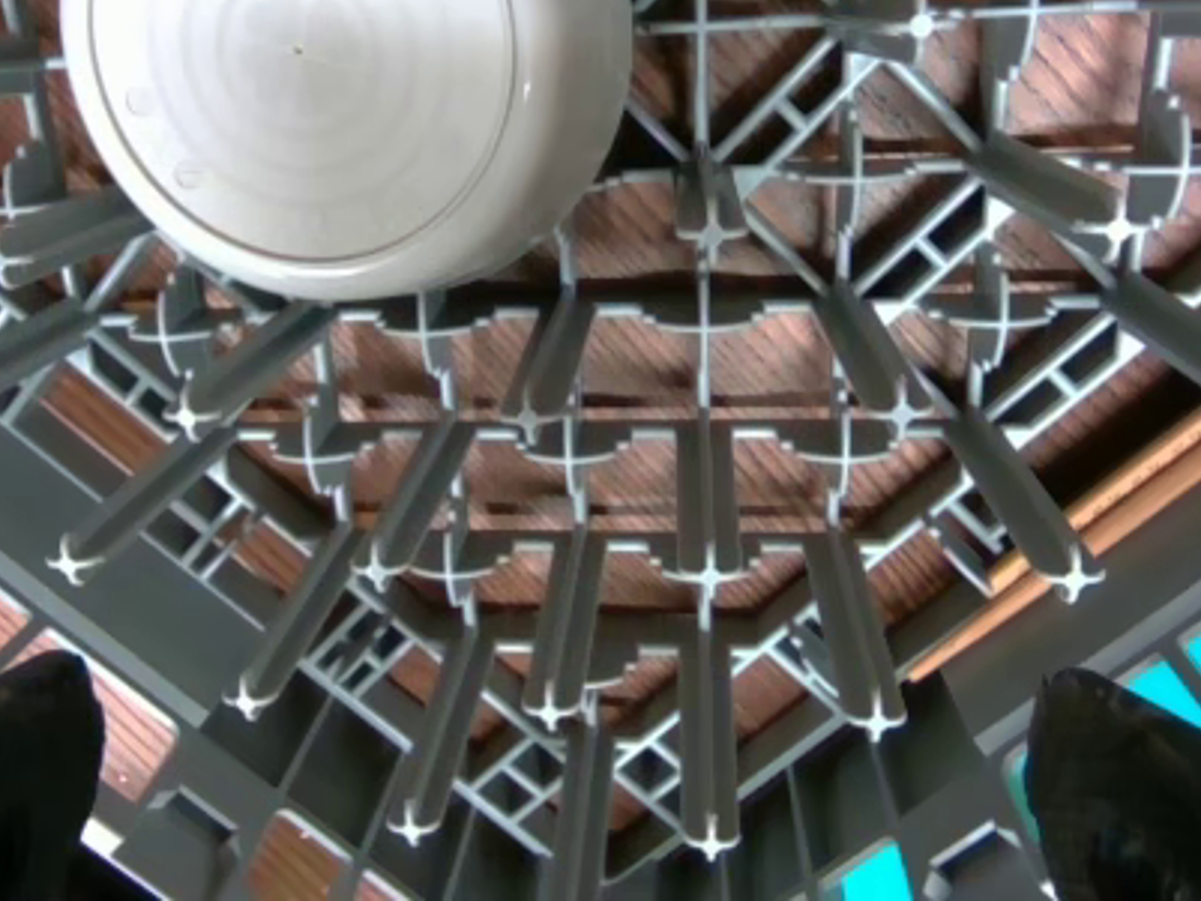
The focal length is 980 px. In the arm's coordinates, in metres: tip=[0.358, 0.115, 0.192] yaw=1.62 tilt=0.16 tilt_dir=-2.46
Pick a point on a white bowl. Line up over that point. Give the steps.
White bowl: at (348, 7)
Going straight down, the gripper lands at: (631, 268)
Offset right in the image ≈ -0.050 m
Offset up in the image ≈ 0.068 m
Image right, in the arm's axes = (cos(yaw), sin(yaw)) = (cos(1.62), sin(1.62)) = (-0.049, 0.999)
Image up, in the arm's axes = (-sin(yaw), cos(yaw)) = (-0.999, -0.049)
Move = offset right * image right + offset up * image up = -0.050 * (-0.049, 0.999) + 0.068 * (-0.999, -0.049) = (-0.065, -0.053) m
New position = tip + move = (0.358, 0.115) + (-0.065, -0.053) = (0.293, 0.062) m
Distance to move = sqrt((-0.065)^2 + (-0.053)^2) = 0.084 m
Lined up to begin with (within 0.02 m)? 0.084 >= 0.02, so no
